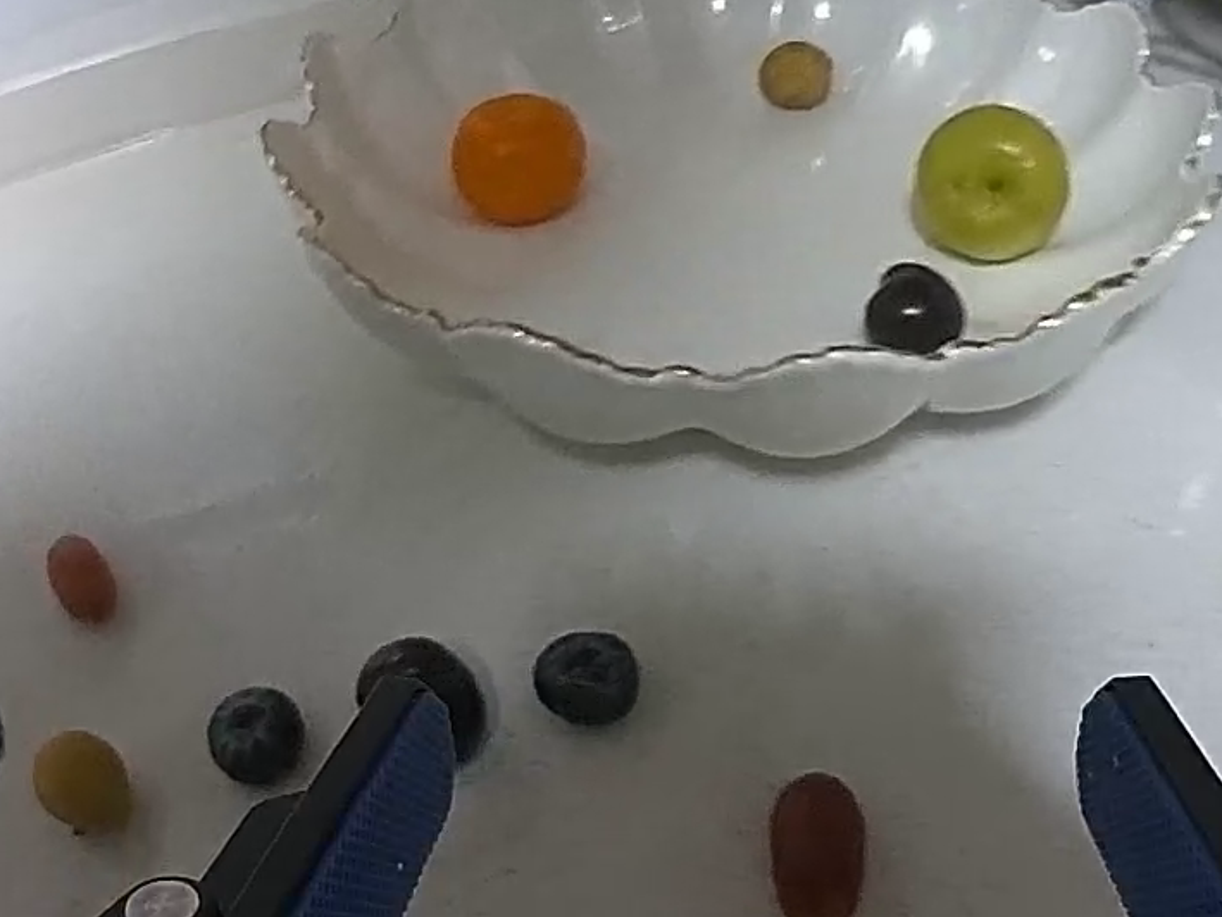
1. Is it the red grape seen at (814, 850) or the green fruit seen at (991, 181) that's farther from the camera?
It's the green fruit.
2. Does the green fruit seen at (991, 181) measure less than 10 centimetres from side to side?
Yes.
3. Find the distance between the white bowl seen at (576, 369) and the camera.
20.5 centimetres, roughly.
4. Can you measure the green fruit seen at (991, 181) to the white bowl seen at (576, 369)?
My estimate is 15.4 centimetres.
